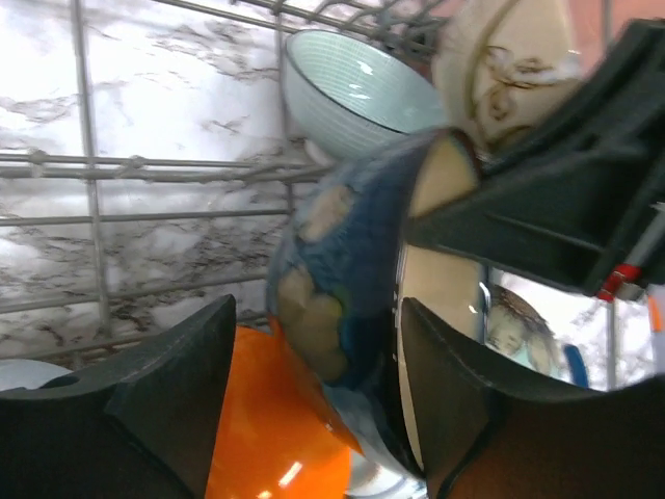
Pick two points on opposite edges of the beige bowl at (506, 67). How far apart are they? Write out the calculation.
True span ≈ 7.5 cm
Edge pixels: (432, 76), (581, 76)
Span in pixels = 581 - 432 = 149 px
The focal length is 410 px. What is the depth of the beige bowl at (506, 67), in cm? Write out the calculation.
Distance from the camera = focal length · true span / span in pixels = 410 · 7.5 / 149 = 20.6 cm
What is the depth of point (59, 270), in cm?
22.2
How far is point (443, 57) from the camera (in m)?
0.22
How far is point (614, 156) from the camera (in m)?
0.15
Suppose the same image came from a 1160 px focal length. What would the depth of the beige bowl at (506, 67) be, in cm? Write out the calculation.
Distance from the camera = focal length · true span / span in pixels = 1160 · 7.5 / 149 = 58.4 cm
